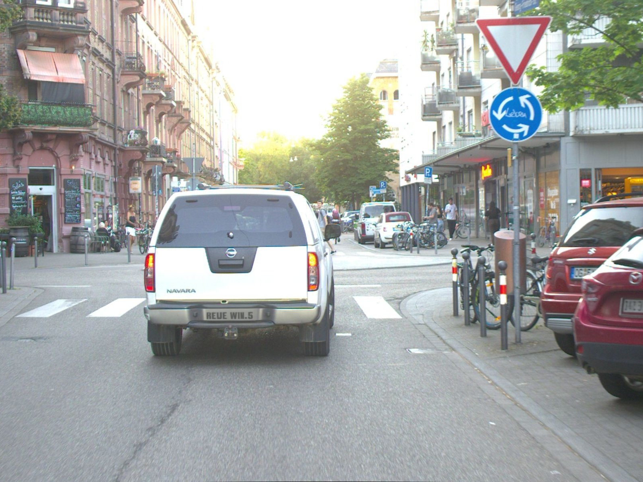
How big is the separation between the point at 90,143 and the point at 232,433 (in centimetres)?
4169

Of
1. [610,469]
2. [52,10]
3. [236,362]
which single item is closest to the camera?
[610,469]

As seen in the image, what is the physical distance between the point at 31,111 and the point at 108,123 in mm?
10688

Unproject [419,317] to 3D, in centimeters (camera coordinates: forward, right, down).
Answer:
(1941, 138, 107)

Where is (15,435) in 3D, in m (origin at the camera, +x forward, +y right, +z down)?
(9.27, -2.06, 1.30)

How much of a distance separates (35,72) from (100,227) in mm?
5966

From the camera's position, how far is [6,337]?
53.6ft

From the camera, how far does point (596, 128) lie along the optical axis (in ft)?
138

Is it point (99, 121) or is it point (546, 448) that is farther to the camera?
point (99, 121)

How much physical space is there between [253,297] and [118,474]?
539 centimetres

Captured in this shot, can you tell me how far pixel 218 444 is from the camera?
29.4ft

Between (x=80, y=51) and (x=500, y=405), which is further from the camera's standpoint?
(x=80, y=51)

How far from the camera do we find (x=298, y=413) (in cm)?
1034

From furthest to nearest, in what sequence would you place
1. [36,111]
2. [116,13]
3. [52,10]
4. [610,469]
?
[116,13], [52,10], [36,111], [610,469]

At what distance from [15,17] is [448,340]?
31.8m

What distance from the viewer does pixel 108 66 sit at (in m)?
55.7

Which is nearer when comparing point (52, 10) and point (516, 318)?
point (516, 318)

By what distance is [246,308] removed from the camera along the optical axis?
13.3 metres

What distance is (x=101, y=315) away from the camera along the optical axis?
1941 centimetres

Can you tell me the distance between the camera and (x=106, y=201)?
53.4 meters

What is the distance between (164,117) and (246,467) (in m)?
71.6

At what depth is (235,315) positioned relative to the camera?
13.3 meters

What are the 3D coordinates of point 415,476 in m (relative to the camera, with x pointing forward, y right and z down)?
(7.89, 0.54, 1.34)
